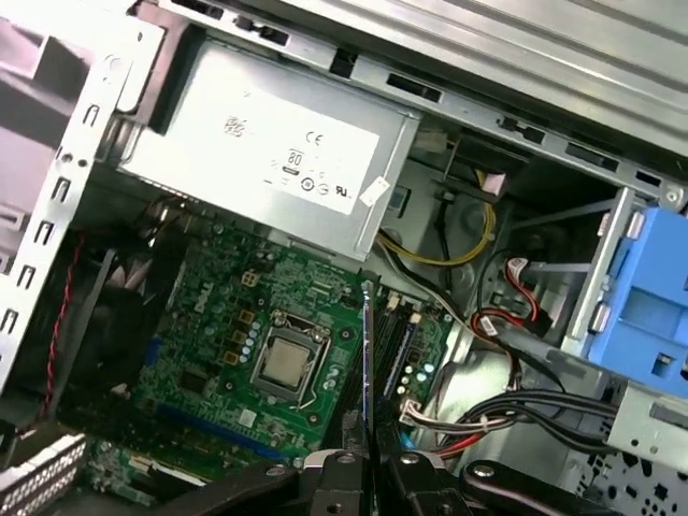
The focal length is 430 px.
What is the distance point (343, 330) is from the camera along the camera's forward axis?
0.353 metres

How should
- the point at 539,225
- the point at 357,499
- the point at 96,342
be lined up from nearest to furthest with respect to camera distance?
1. the point at 357,499
2. the point at 96,342
3. the point at 539,225

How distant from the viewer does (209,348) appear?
35.4cm

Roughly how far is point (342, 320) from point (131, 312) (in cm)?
16.0

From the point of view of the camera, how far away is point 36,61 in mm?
325

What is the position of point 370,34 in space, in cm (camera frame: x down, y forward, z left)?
(-10.5, 19.4, -1.3)

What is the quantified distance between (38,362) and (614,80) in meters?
0.311

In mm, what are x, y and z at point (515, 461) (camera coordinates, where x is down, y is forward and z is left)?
(174, 372, -152)

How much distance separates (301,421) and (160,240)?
18.3 centimetres

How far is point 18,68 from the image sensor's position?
356 mm

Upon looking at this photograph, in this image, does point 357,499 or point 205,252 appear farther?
point 205,252

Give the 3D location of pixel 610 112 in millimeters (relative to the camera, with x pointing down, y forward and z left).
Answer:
(-70, 195, -124)

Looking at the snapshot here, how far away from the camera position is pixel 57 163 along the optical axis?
19.8 cm

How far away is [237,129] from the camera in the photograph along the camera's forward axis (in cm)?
21.2

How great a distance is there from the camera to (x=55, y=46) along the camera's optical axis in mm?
334

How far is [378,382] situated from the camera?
343mm

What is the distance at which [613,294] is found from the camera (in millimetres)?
205

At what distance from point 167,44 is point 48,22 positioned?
0.259 m

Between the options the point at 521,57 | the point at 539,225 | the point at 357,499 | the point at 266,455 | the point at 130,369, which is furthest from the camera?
the point at 266,455

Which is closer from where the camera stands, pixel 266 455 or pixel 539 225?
pixel 539 225

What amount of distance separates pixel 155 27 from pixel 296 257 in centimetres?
19.4

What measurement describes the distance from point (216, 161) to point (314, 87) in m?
0.061

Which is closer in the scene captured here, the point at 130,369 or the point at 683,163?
the point at 683,163
